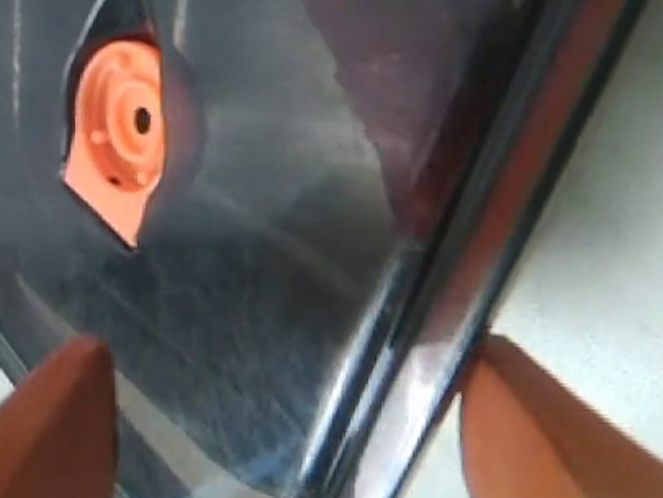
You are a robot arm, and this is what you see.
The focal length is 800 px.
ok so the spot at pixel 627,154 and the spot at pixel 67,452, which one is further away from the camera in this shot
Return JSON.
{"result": "spot at pixel 627,154"}
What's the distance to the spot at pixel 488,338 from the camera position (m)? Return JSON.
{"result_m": 0.118}
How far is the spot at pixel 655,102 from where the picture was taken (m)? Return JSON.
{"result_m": 0.161}
